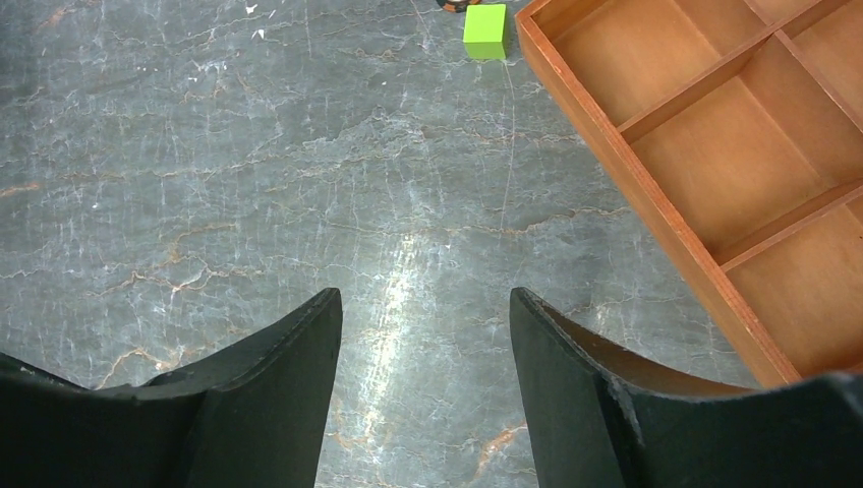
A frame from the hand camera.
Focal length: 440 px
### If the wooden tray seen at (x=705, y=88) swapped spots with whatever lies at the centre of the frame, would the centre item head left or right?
Right.

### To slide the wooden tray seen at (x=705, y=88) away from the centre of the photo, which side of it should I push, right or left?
Left.

